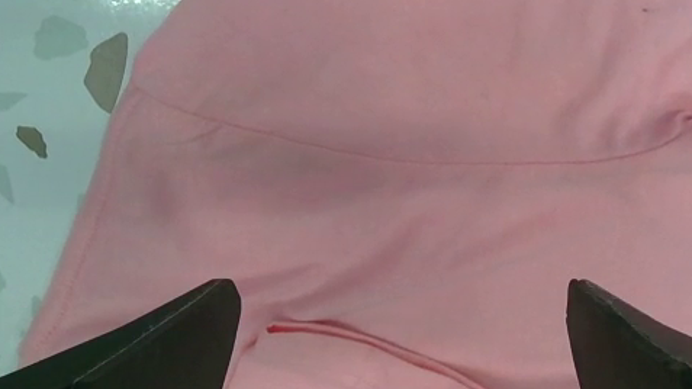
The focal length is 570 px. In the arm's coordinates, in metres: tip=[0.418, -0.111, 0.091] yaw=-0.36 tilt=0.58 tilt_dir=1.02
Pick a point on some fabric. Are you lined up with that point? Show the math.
Fabric: at (419, 105)
Spot straight below the gripper: (383, 206)
Gap right in the image ~ 0.014 m
Gap up in the image ~ 0.039 m
Image right, in the arm's axes = (cos(yaw), sin(yaw)) = (cos(-0.36), sin(-0.36)) = (0.936, -0.352)
Image up, in the arm's axes = (-sin(yaw), cos(yaw)) = (0.352, 0.936)
Move = gap right * image right + gap up * image up = 0.014 * (0.936, -0.352) + 0.039 * (0.352, 0.936) = (0.027, 0.032) m
Target = tip + move = (0.418, -0.111) + (0.027, 0.032) = (0.445, -0.079) m
Length of the move = sqrt(0.027**2 + 0.032**2) = 0.042 m
Lined up (within 0.02 m)? 0.042 >= 0.02, so no
